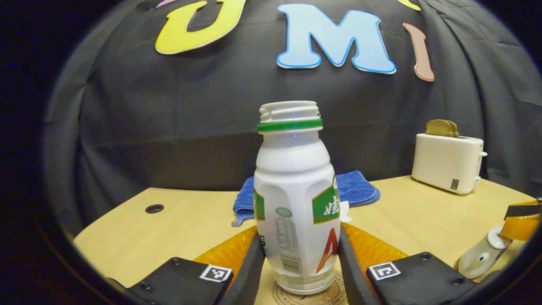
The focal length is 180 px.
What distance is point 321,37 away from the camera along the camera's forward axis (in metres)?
0.395

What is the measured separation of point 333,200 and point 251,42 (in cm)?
50.5

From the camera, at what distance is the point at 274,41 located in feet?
1.324

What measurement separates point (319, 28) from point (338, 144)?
0.420m

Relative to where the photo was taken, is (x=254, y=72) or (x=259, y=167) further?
(x=254, y=72)

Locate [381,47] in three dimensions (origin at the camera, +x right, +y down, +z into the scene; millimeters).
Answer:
(350, -399, 384)

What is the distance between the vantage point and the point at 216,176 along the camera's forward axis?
0.475m

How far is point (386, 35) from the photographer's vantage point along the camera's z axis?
0.376m

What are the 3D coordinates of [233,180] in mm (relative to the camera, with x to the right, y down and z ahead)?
(-109, 89, 479)

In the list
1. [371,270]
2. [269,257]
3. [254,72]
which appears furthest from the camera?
[254,72]

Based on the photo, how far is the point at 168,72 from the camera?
42.1 cm

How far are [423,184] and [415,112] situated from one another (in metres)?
0.287

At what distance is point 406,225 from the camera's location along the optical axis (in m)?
0.238

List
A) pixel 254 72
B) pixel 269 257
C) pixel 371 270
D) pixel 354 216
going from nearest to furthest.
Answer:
pixel 371 270, pixel 269 257, pixel 354 216, pixel 254 72

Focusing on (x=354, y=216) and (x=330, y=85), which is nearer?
(x=354, y=216)

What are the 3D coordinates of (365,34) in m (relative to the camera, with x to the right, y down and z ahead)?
(0.291, -0.448, 0.380)

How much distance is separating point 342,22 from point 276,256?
2.202ft

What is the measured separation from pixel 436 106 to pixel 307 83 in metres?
0.548

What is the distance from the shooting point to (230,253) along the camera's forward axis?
0.322 ft

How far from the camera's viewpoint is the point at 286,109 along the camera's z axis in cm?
9.3

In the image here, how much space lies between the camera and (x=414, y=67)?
39.8 cm

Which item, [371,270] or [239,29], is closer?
[371,270]
